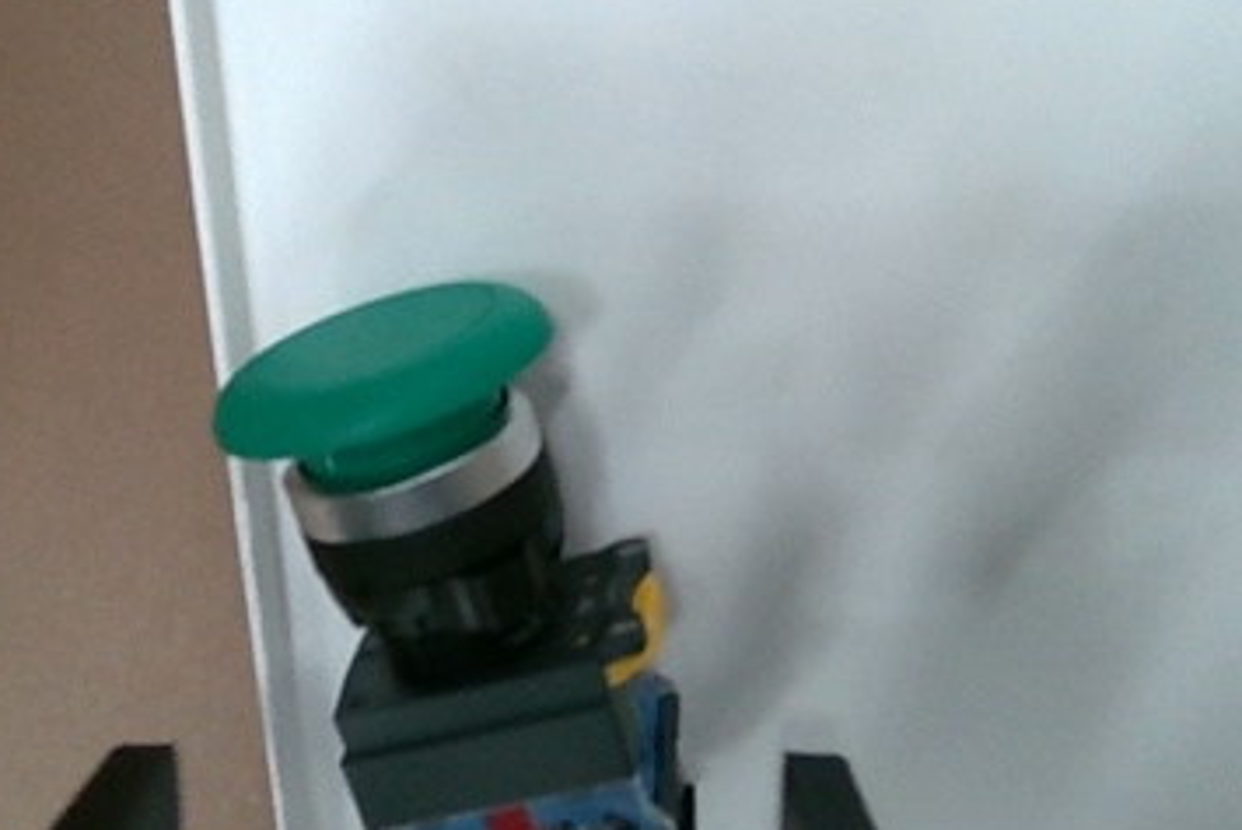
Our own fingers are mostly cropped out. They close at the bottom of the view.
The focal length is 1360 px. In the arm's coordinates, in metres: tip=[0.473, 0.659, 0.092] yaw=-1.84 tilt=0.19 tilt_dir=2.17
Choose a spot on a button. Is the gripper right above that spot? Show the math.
Button: at (502, 663)
Spot straight below the gripper: (492, 806)
Offset right in the picture ≈ 0.001 m
Offset up in the picture ≈ 0.018 m
Picture right, in the arm's axes = (cos(yaw), sin(yaw)) = (cos(-1.84), sin(-1.84)) = (-0.266, -0.964)
Picture up, in the arm's axes = (-sin(yaw), cos(yaw)) = (0.964, -0.266)
Move = offset right × picture right + offset up × picture up = 0.001 × (-0.266, -0.964) + 0.018 × (0.964, -0.266) = (0.017, -0.006) m
Goal = tip + move = (0.473, 0.659) + (0.017, -0.006) = (0.490, 0.653) m
Distance to move = √(0.017² + (-0.006)²) = 0.018 m
Lined up (within 0.02 m)? 0.018 < 0.02, so yes
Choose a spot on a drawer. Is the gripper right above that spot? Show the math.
Drawer: at (1026, 5)
Spot straight below the gripper: (492, 806)
Offset right in the picture ≈ 0.062 m
Offset up in the picture ≈ 0.094 m
Picture right, in the arm's axes = (cos(yaw), sin(yaw)) = (cos(-1.84), sin(-1.84)) = (-0.266, -0.964)
Picture up, in the arm's axes = (-sin(yaw), cos(yaw)) = (0.964, -0.266)
Move = offset right × picture right + offset up × picture up = 0.062 × (-0.266, -0.964) + 0.094 × (0.964, -0.266) = (0.074, -0.085) m
Goal = tip + move = (0.473, 0.659) + (0.074, -0.085) = (0.547, 0.574) m
Distance to move = √(0.074² + (-0.085)²) = 0.113 m
Lined up (within 0.02 m)? 0.113 ≥ 0.02, so no
